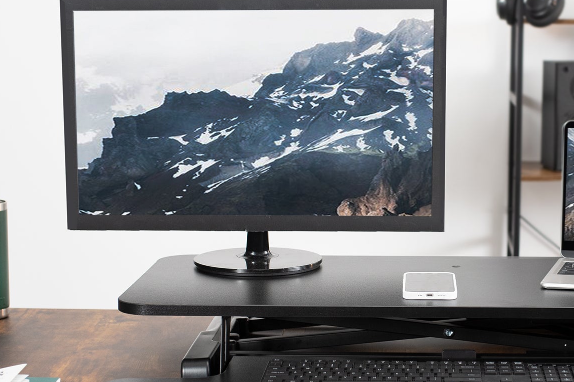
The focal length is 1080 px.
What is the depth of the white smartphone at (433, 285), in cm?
177.9
